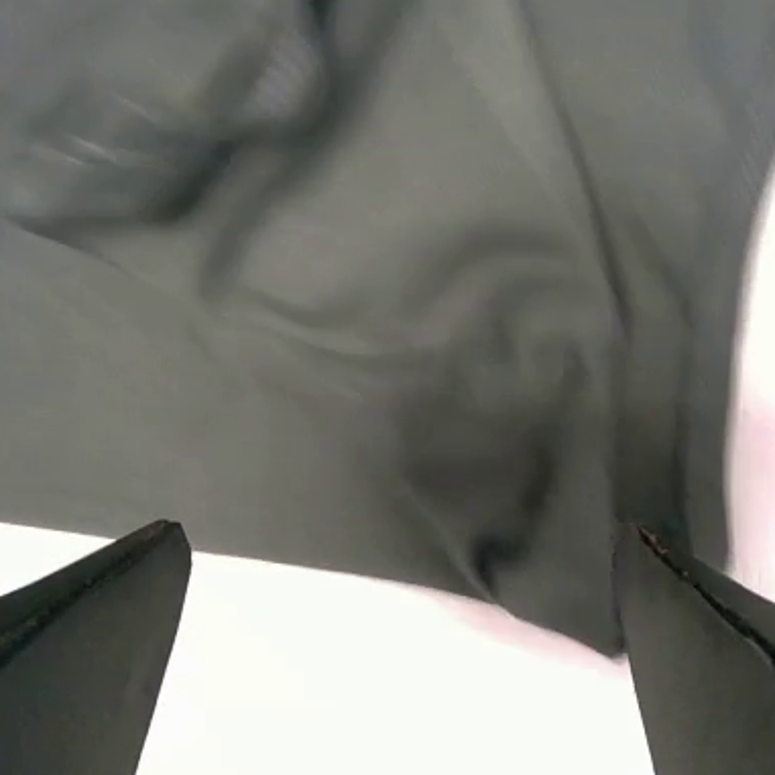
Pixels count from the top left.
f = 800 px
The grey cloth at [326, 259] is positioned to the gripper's left.
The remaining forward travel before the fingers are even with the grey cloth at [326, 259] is ten centimetres.
